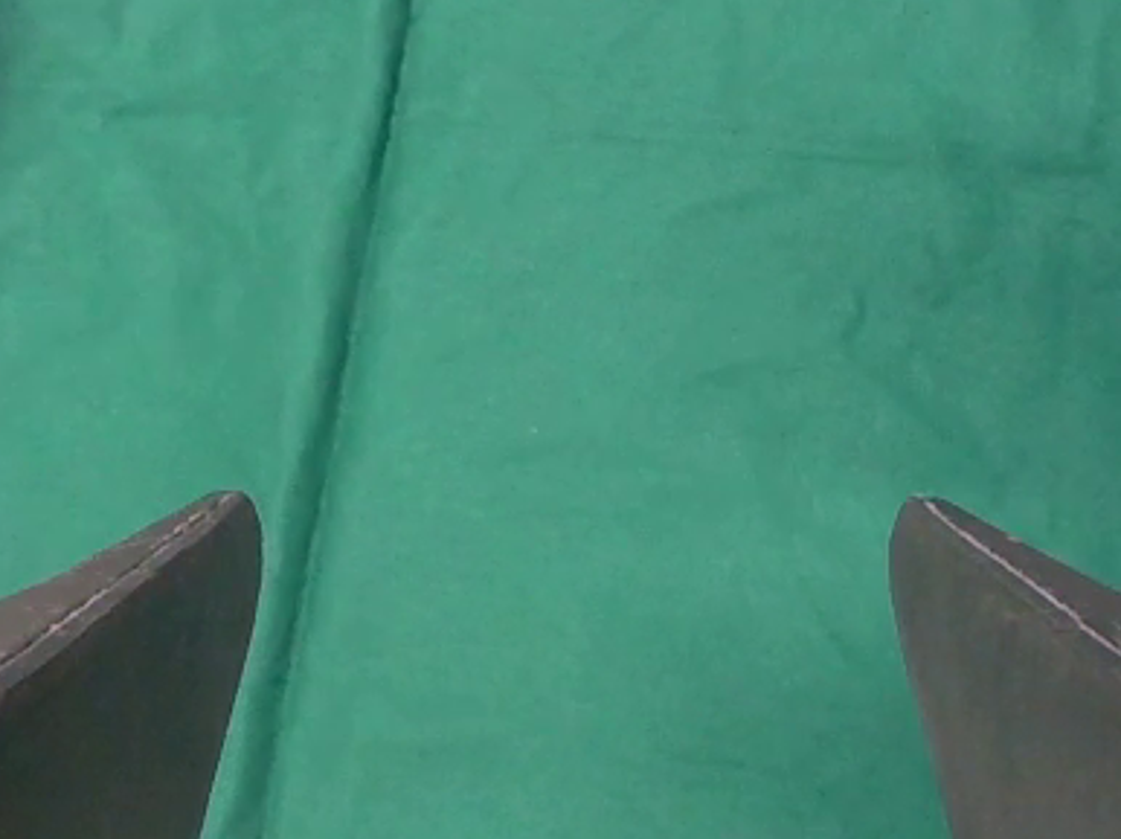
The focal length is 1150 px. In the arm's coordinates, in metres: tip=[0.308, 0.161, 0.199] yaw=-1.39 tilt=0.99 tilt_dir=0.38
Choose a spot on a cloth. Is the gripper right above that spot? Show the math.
Cloth: at (971, 100)
Where the gripper would land: (750, 481)
Offset right in the image ≈ 0.065 m
Offset up in the image ≈ 0.111 m
Image right, in the arm's axes = (cos(yaw), sin(yaw)) = (cos(-1.39), sin(-1.39)) = (0.180, -0.984)
Image up, in the arm's axes = (-sin(yaw), cos(yaw)) = (0.984, 0.180)
Move = offset right × image right + offset up × image up = 0.065 × (0.180, -0.984) + 0.111 × (0.984, 0.180) = (0.121, -0.044) m
Goal = tip + move = (0.308, 0.161) + (0.121, -0.044) = (0.429, 0.117) m
Distance to move = √(0.121² + (-0.044)²) = 0.129 m
Lined up (within 0.02 m)? 0.129 ≥ 0.02, so no
